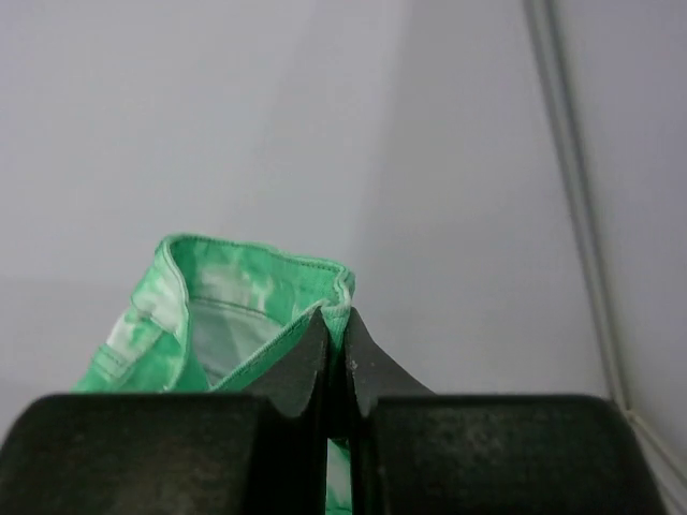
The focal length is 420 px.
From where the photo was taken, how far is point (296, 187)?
0.524 meters

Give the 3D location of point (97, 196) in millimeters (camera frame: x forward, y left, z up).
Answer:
(494, 290, 73)

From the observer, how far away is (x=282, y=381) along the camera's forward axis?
8.4cm

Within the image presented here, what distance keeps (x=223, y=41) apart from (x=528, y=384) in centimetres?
69.0

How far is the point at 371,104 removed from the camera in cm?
49.3

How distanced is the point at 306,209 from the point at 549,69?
1.089ft

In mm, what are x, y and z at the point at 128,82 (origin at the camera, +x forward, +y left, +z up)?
(449, 230, 191)

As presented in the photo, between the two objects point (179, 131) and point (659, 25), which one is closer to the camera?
point (659, 25)

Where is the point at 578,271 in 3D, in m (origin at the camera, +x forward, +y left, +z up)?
(0.616, -0.350, -0.020)

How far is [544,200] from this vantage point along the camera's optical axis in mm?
562

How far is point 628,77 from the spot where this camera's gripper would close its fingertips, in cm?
39.3

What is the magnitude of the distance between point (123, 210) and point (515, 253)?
1.715 ft

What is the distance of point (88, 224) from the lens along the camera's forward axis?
1.660 ft

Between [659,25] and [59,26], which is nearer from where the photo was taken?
[659,25]

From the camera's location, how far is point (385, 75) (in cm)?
48.1

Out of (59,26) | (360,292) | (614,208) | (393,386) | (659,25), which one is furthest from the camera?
(360,292)

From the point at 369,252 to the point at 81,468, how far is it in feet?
1.817

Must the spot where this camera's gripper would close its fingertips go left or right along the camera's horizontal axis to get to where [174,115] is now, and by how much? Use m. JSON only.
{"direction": "left", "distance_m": 0.186}

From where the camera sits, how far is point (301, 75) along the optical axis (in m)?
0.471

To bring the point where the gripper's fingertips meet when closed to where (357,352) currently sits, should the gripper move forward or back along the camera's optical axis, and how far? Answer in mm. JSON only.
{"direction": "back", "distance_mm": 48}

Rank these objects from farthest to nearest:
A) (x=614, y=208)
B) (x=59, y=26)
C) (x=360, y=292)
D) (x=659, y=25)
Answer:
(x=360, y=292) → (x=614, y=208) → (x=59, y=26) → (x=659, y=25)

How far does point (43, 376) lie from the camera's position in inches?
22.96

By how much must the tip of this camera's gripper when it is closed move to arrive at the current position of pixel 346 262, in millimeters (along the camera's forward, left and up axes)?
(434, -8, 15)

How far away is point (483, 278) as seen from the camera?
611 mm

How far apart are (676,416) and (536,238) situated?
12.12 inches

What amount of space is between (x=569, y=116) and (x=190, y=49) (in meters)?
0.442
